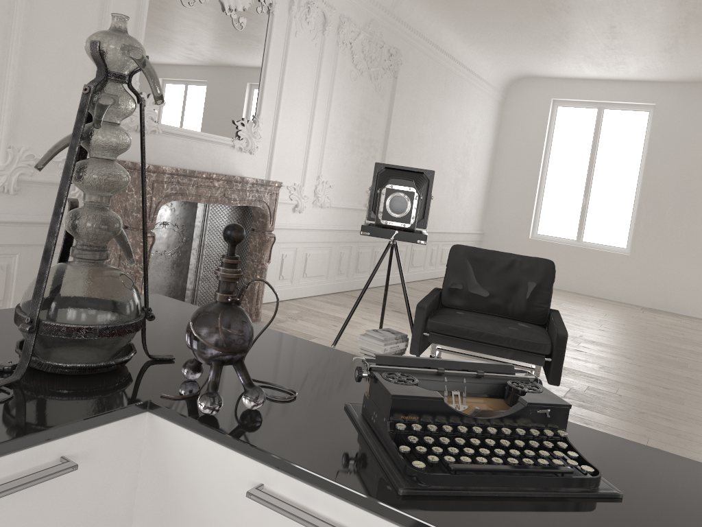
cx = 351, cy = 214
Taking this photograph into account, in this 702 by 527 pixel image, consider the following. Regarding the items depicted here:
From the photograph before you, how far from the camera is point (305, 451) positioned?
3.00 feet

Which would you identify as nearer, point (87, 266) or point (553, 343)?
point (87, 266)

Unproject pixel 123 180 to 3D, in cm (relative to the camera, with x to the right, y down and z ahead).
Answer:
(-42, -6, 111)

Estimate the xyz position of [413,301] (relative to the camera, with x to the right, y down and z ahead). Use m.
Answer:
(0.77, 1.07, 7.49)

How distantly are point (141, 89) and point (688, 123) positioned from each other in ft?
30.0

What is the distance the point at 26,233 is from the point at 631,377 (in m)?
4.93

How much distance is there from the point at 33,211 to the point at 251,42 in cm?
243

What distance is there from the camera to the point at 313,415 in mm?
1058

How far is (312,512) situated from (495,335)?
10.5 feet

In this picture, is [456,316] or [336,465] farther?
[456,316]

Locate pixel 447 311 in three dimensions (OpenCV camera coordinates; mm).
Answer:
(683, 687, 4298)

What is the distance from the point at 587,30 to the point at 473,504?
8387 mm

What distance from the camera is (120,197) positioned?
4.15 m

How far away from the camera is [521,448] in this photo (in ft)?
3.31

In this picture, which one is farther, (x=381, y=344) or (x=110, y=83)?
(x=381, y=344)

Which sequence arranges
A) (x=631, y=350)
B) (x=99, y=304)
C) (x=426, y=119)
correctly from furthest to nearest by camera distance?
1. (x=426, y=119)
2. (x=631, y=350)
3. (x=99, y=304)

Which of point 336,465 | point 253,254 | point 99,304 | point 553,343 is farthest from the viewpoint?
point 253,254

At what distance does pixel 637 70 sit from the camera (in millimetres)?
9778

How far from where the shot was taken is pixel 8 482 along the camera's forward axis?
2.63 feet

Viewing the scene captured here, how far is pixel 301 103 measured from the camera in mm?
6163

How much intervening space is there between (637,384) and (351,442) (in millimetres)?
4883

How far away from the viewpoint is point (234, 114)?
17.5 ft

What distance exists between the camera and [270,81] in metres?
5.69
